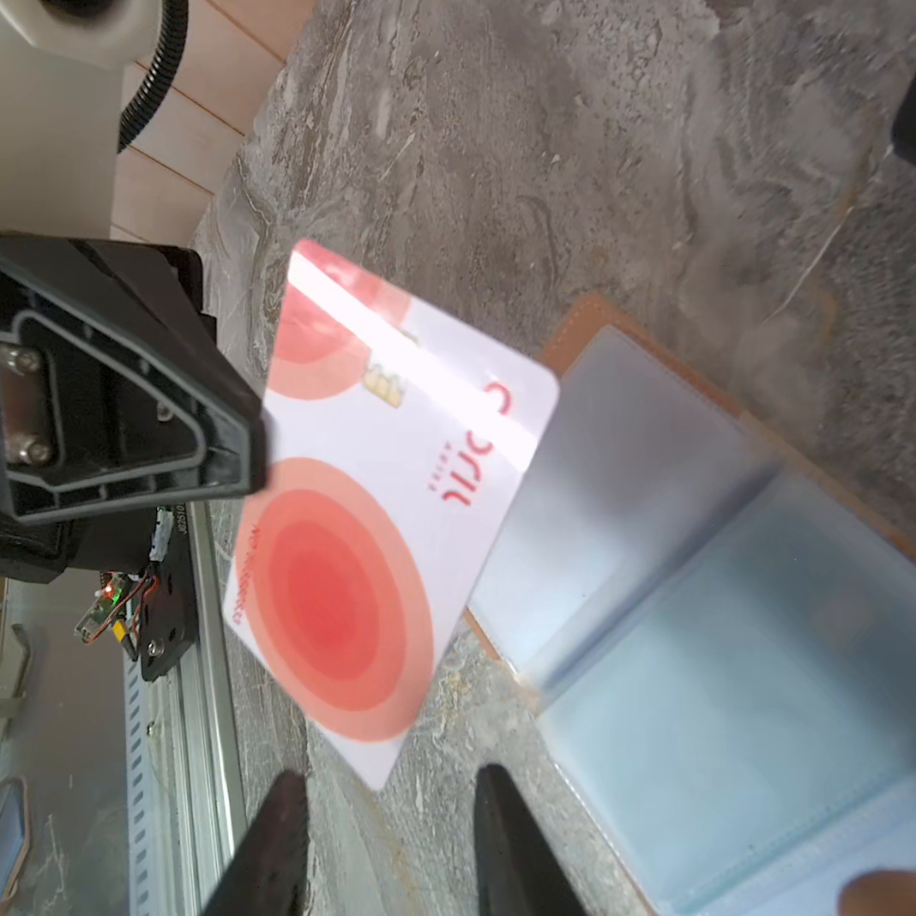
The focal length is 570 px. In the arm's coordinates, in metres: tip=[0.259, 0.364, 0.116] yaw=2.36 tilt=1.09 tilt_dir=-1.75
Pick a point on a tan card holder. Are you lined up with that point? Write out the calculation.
Tan card holder: pixel (804, 661)
Going straight down, the gripper lands at: (633, 758)
Offset right in the picture ≈ 0.043 m
Offset up in the picture ≈ 0.021 m
Picture right, in the arm's axes = (cos(yaw), sin(yaw)) = (cos(2.36), sin(2.36)) = (-0.710, 0.704)
Picture up, in the arm's axes = (-sin(yaw), cos(yaw)) = (-0.704, -0.710)
Move = offset right × picture right + offset up × picture up = 0.043 × (-0.710, 0.704) + 0.021 × (-0.704, -0.710) = (-0.045, 0.015) m
New position = tip + move = (0.259, 0.364) + (-0.045, 0.015) = (0.214, 0.379) m
Distance to move = √((-0.045)² + 0.015²) = 0.047 m
Lined up (within 0.02 m)? 0.047 ≥ 0.02, so no
